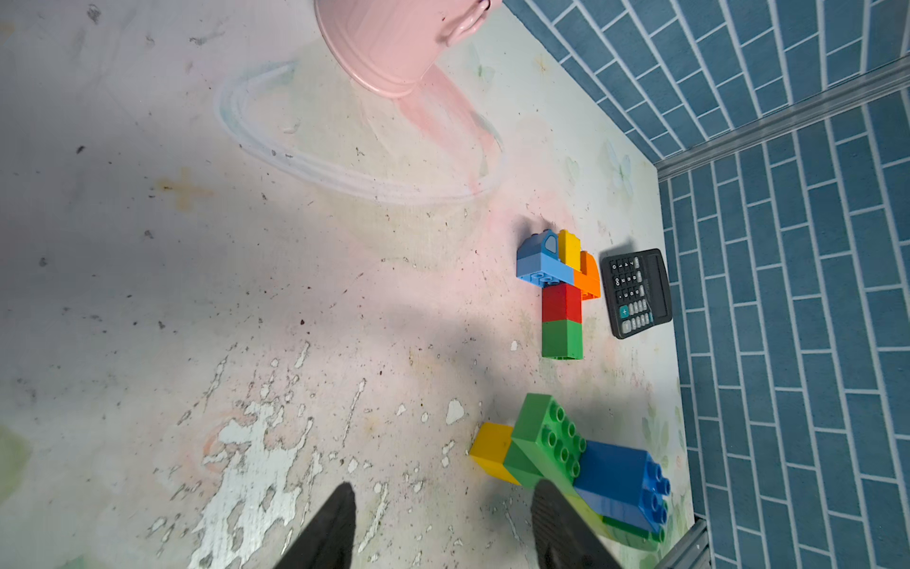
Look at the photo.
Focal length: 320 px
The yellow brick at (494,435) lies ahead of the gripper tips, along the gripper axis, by 13.6cm.
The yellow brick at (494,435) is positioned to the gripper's right.
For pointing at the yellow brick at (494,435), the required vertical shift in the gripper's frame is down.
